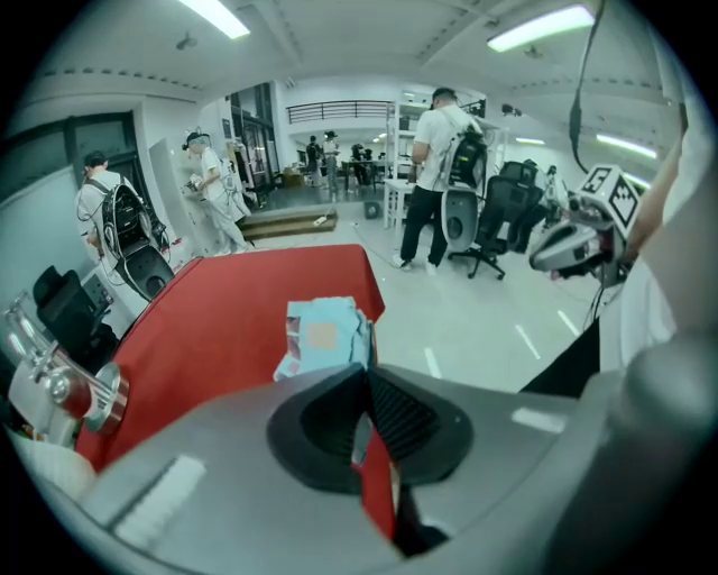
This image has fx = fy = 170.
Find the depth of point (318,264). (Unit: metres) 0.395
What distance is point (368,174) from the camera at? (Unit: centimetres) 384.0
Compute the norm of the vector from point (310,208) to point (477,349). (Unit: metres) 3.196
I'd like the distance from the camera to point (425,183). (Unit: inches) 48.0
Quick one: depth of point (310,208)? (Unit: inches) 115.9
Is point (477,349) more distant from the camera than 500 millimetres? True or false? True
